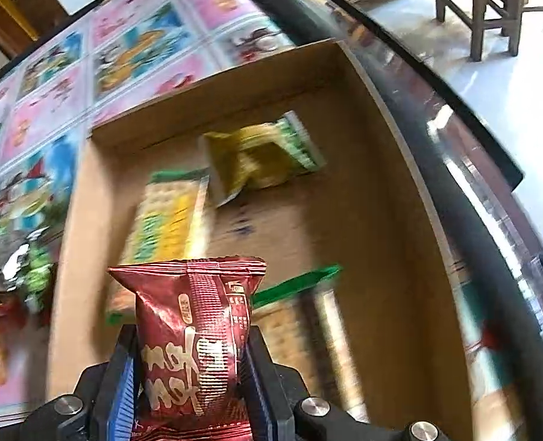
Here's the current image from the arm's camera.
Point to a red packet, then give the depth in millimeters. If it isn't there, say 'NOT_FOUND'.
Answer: (198, 340), 102 mm
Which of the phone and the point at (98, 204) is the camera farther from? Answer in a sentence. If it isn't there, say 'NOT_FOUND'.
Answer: NOT_FOUND
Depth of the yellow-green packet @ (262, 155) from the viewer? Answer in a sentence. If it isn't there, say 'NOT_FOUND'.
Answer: The depth of the yellow-green packet @ (262, 155) is 212 mm.
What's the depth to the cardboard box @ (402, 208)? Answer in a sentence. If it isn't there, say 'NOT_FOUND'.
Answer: As far as I can tell, the cardboard box @ (402, 208) is 188 mm from the camera.
